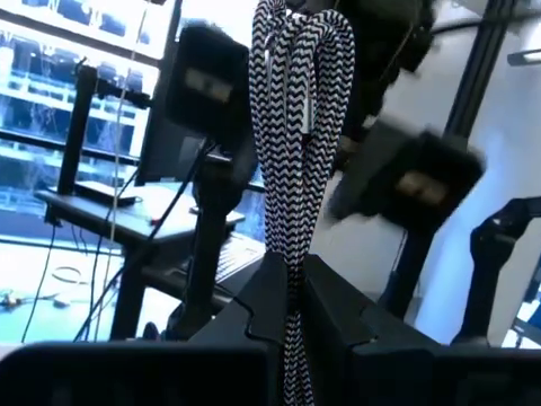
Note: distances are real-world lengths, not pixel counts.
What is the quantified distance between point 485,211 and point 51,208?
3192 mm

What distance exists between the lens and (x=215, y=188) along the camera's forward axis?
1.770 feet

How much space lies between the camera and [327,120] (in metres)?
0.10

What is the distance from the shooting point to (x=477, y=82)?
0.59 metres

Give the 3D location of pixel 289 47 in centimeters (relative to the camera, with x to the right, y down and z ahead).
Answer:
(0.5, -4.0, 9.4)

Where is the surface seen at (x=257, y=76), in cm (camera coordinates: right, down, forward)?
(-0.4, -3.3, 9.6)

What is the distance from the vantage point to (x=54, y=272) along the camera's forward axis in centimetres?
261.2

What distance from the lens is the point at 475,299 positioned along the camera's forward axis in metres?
0.84

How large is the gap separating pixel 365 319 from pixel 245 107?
16.8 cm

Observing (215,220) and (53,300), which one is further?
(53,300)

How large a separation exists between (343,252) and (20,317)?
8.844 feet

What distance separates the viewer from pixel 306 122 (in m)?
0.10

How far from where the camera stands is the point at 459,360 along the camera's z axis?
0.116 feet

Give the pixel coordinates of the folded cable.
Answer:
(299,134)

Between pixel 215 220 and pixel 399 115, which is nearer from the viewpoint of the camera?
pixel 215 220

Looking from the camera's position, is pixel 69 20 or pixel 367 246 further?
pixel 367 246

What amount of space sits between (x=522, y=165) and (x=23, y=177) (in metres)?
4.05

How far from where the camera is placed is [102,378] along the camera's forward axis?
1.37 inches
